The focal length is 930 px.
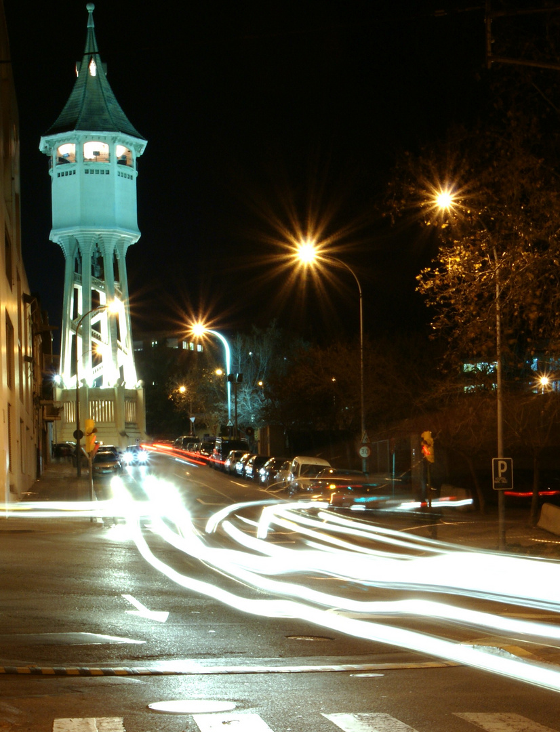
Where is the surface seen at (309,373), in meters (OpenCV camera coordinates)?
(1.63, 0.39, 51.34)

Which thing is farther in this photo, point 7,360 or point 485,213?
point 7,360

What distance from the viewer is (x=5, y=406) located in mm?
33906

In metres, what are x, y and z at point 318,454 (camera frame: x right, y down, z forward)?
(2.41, 5.46, 57.34)

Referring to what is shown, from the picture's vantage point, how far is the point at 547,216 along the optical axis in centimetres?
1509

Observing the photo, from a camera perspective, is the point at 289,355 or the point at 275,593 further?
the point at 289,355

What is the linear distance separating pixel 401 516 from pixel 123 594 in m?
17.3

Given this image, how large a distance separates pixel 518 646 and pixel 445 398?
14151 mm

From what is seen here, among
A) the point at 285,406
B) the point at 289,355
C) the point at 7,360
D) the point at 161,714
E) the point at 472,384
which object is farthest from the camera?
the point at 289,355

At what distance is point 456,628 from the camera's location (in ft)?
35.7

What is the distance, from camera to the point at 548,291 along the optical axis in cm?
1617

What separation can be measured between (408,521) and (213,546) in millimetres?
9591

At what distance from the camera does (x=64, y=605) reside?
12.4 m

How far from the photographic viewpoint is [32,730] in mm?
6363

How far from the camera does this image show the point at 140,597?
1330 centimetres

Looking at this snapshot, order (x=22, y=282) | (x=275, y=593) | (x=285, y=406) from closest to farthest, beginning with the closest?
(x=275, y=593) → (x=22, y=282) → (x=285, y=406)

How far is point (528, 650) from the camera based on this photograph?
9.48 meters

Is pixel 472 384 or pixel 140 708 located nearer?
pixel 140 708

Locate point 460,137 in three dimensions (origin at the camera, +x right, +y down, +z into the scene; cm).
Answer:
(307, -388, 1580)

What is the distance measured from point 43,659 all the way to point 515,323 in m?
10.8

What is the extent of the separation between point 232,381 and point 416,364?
48.9ft

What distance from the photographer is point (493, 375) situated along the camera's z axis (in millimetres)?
25875

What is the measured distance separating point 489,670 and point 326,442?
49.2 m
